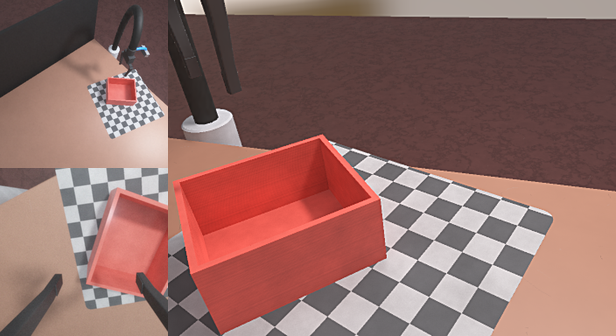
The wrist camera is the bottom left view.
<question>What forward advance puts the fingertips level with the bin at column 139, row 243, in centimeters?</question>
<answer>18.8 cm or so.</answer>
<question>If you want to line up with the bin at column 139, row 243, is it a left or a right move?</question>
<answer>The answer is right.</answer>
